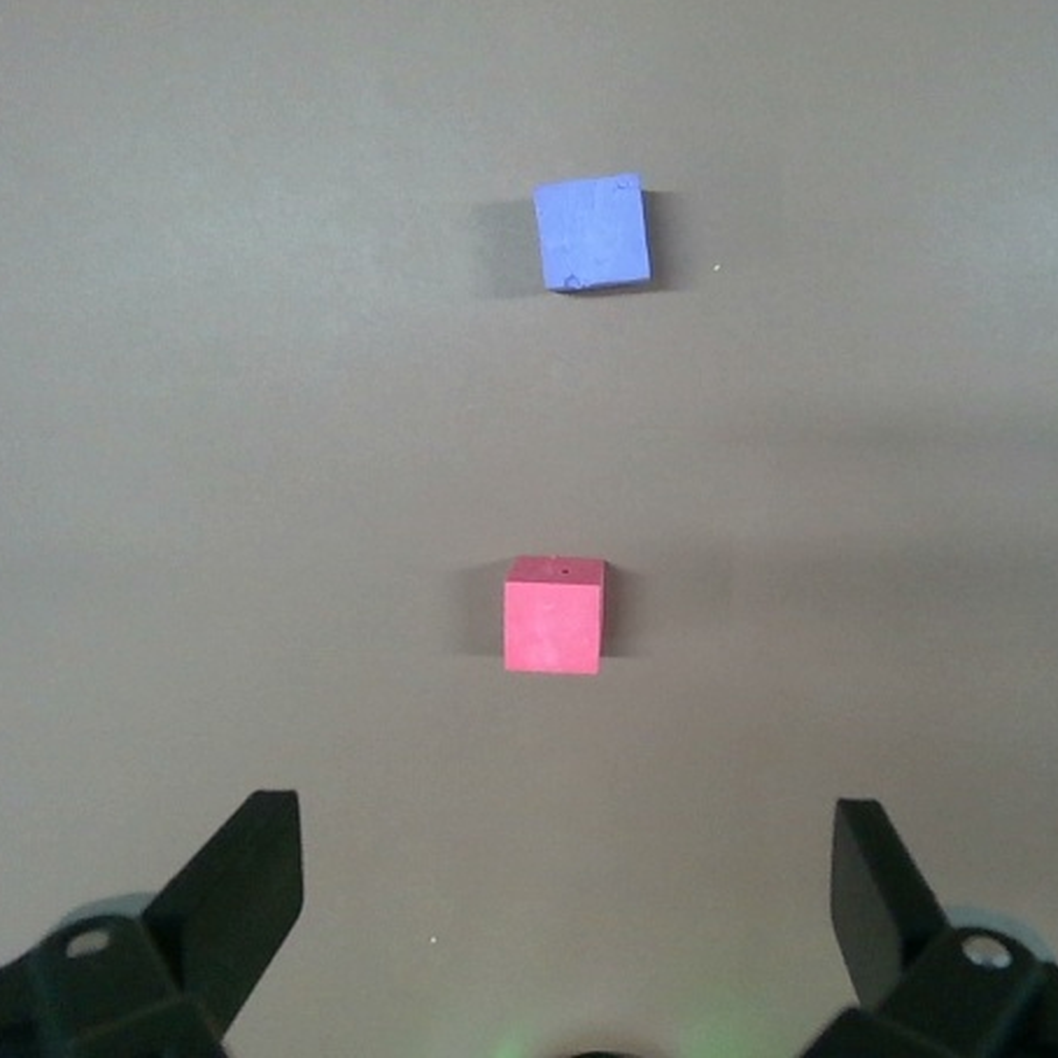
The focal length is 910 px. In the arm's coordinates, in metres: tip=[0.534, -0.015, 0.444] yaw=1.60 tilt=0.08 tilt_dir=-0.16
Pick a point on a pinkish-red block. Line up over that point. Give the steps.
Pinkish-red block: pixel (553, 593)
Going straight down, the gripper lands at: (619, 492)
Error right in the image ≈ -0.041 m
Error up in the image ≈ -0.055 m
Image right, in the arm's axes = (cos(yaw), sin(yaw)) = (cos(1.60), sin(1.60)) = (-0.029, 1.000)
Image up, in the arm's axes = (-sin(yaw), cos(yaw)) = (-1.000, -0.029)
Move = error right × image right + error up × image up = -0.041 × (-0.029, 1.000) + (-0.055) × (-1.000, -0.029) = (0.056, -0.039) m
Goal = tip + move = (0.534, -0.015) + (0.056, -0.039) = (0.590, -0.054) m
Distance to move = √(0.056² + (-0.039)²) = 0.068 m
Lined up before the move (within 0.02 m)? 0.068 ≥ 0.02, so no
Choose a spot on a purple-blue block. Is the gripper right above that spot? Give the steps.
Purple-blue block: pixel (595, 241)
Going straight down, the gripper lands at: (619, 492)
Error right in the image ≈ -0.008 m
Error up in the image ≈ 0.155 m
Image right, in the arm's axes = (cos(yaw), sin(yaw)) = (cos(1.60), sin(1.60)) = (-0.029, 1.000)
Image up, in the arm's axes = (-sin(yaw), cos(yaw)) = (-1.000, -0.029)
Move = error right × image right + error up × image up = -0.008 × (-0.029, 1.000) + 0.155 × (-1.000, -0.029) = (-0.155, -0.012) m
Goal = tip + move = (0.534, -0.015) + (-0.155, -0.012) = (0.379, -0.027) m
Distance to move = √((-0.155)² + (-0.012)²) = 0.155 m
Lined up (within 0.02 m)? 0.155 ≥ 0.02, so no
